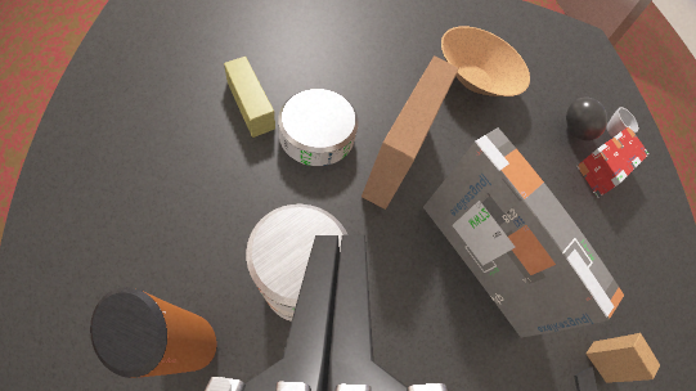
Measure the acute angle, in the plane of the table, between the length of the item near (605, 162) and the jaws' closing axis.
approx. 29 degrees

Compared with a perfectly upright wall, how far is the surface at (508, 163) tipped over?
approx. 90 degrees

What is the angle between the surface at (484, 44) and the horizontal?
approx. 49 degrees

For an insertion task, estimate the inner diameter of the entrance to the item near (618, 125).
approx. 1.9 in

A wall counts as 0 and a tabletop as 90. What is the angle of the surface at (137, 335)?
approx. 90 degrees

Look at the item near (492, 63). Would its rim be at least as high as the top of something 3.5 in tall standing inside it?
no

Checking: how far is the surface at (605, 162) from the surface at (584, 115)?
approx. 3.0 in

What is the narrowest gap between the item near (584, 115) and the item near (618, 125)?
approx. 2.1 in

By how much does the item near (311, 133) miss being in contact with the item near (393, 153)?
approx. 1.4 in

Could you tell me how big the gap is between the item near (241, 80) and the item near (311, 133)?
approx. 0.2 in

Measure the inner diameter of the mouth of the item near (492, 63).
approx. 5.2 in

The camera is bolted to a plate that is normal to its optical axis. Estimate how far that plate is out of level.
approx. 26 degrees

